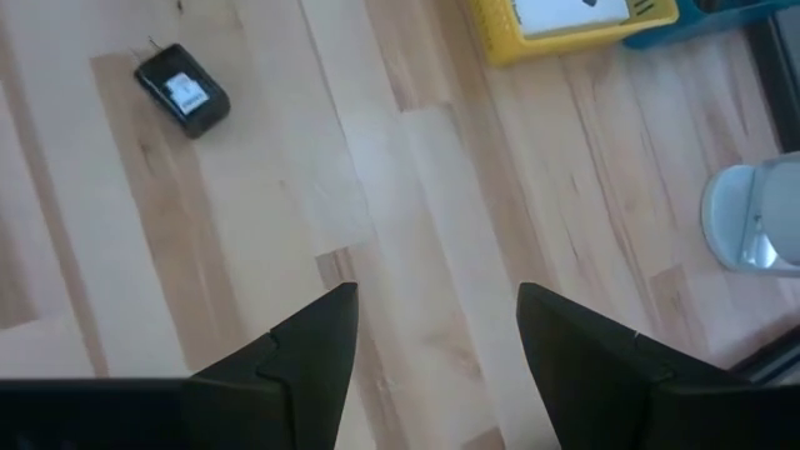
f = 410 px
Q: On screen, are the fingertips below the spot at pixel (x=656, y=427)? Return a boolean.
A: False
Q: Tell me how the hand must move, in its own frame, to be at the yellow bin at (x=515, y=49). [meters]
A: Right by 0.066 meters, up by 0.073 meters, forward by 0.202 meters
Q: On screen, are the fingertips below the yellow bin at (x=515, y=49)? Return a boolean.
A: True
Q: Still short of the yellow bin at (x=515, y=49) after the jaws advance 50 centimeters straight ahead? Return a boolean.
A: False
